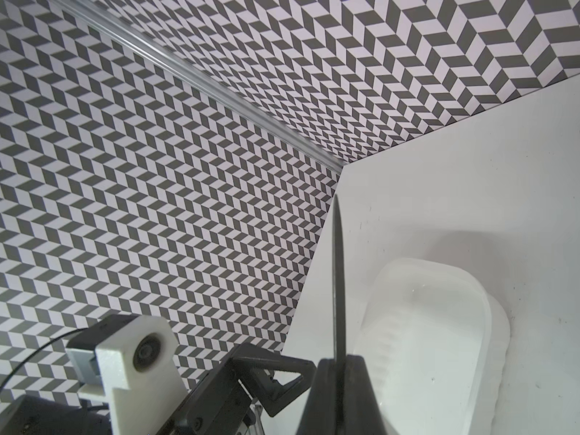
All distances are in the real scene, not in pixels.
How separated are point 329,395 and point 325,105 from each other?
1.819 ft

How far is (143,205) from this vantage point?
628 millimetres

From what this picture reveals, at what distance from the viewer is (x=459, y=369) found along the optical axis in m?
0.239

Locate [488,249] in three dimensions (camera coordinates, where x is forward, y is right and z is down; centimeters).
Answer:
(26.2, 23.5, 3.5)

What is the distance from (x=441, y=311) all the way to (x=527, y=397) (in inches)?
4.06

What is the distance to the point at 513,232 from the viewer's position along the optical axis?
0.806ft

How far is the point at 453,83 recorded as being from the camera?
34.8cm

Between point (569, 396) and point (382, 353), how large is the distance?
0.641 ft

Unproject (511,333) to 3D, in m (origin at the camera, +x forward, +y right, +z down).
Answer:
(0.212, 0.218, 0.106)

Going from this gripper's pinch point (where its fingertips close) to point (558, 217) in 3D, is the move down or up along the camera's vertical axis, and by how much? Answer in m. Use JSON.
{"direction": "up", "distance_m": 0.054}

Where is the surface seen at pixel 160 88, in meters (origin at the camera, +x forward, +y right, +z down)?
(0.635, -0.306, -0.287)

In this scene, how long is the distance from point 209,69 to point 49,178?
39.8cm

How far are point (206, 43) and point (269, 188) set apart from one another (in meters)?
0.340

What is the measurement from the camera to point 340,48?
0.394m

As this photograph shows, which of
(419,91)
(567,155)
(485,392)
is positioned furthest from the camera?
(419,91)

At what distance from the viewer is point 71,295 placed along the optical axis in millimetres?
583

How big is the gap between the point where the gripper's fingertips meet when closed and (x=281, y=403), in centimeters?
15.9

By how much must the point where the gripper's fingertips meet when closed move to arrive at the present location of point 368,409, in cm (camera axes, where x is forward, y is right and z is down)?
(-3.1, 0.4, -0.7)

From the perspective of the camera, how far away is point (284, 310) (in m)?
0.756

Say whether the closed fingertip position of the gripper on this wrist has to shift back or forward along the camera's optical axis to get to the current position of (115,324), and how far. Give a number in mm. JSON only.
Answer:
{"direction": "forward", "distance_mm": 83}

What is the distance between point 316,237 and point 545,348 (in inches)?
23.82

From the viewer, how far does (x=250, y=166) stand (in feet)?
2.326

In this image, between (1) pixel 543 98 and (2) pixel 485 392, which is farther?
(1) pixel 543 98

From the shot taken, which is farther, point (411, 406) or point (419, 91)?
point (419, 91)

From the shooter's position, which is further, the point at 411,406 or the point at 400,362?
the point at 400,362

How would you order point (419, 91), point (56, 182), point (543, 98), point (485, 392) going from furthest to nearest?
point (56, 182)
point (419, 91)
point (543, 98)
point (485, 392)

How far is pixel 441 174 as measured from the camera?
0.364 m
